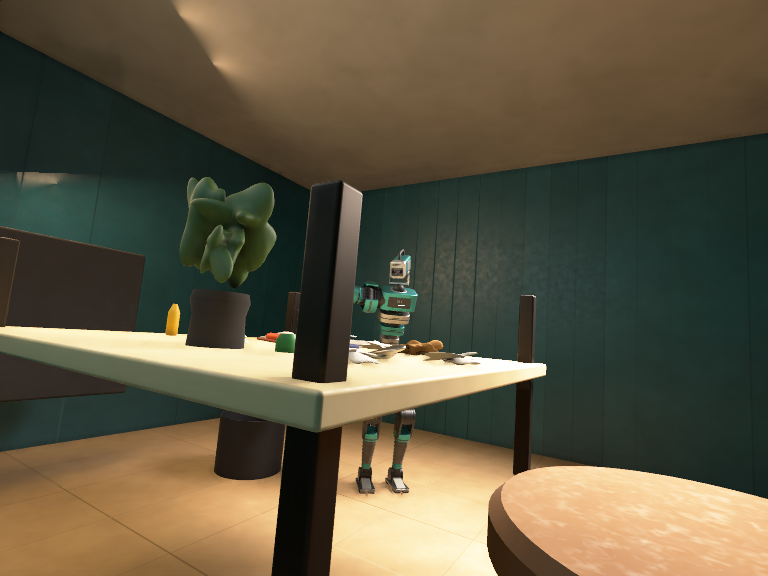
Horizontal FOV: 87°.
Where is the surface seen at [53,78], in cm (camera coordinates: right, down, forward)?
(-220.6, -139.8, 269.7)

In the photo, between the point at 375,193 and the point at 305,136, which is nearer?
the point at 305,136

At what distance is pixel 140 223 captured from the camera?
3181mm

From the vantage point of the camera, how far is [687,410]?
292.4 centimetres

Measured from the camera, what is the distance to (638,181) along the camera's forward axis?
10.787 ft

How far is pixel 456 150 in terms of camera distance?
3551mm

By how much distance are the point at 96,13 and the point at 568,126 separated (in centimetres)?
310.5

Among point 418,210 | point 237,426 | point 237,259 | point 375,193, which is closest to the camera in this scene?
point 237,259

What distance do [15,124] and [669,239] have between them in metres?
4.60

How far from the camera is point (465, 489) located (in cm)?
246.5

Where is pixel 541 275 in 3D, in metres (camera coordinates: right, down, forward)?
(1.394, -0.111, 3.577)

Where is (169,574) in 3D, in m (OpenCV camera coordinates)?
(-0.756, 1.010, 1.425)

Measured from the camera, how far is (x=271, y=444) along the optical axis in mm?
2431

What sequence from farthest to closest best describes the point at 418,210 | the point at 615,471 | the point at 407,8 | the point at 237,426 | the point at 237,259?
the point at 418,210 → the point at 237,426 → the point at 407,8 → the point at 615,471 → the point at 237,259

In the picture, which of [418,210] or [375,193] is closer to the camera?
[418,210]

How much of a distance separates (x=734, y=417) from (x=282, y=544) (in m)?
3.45

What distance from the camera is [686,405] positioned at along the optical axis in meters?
2.93

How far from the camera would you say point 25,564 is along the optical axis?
4.650 ft

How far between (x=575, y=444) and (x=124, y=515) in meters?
3.08

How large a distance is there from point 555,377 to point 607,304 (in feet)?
2.40

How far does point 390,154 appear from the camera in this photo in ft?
12.24

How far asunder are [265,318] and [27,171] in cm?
224.8

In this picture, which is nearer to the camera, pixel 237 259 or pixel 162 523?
pixel 237 259
